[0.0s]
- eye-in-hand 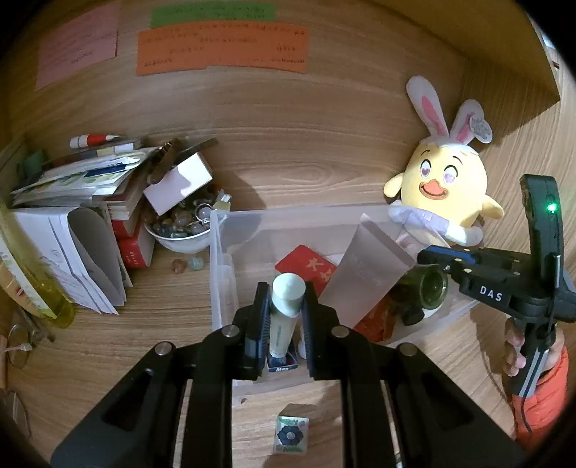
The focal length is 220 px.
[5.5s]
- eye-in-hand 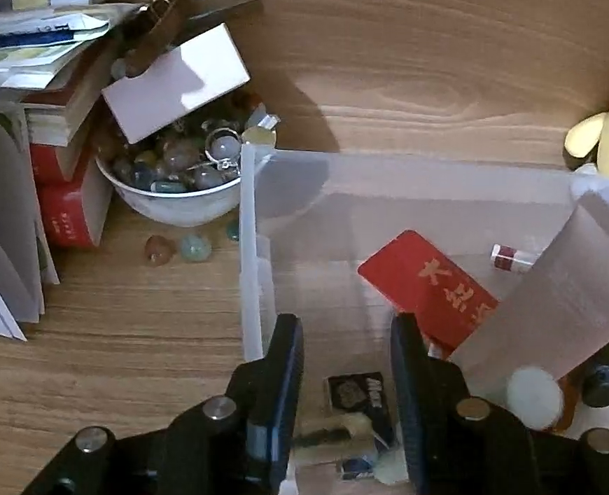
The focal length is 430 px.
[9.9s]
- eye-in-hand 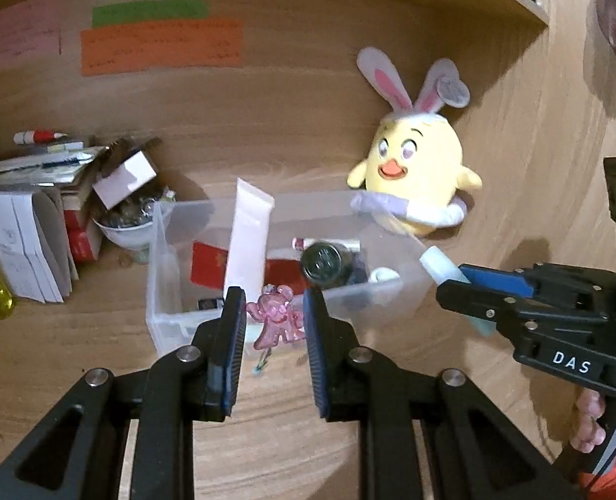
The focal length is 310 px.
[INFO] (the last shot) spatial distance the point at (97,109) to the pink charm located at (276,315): 35.6 cm
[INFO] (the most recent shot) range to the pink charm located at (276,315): 13.0 cm
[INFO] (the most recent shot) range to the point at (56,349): 21.0 cm
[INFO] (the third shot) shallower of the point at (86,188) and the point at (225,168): the point at (86,188)
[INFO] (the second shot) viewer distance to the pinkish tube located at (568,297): 9.3 cm
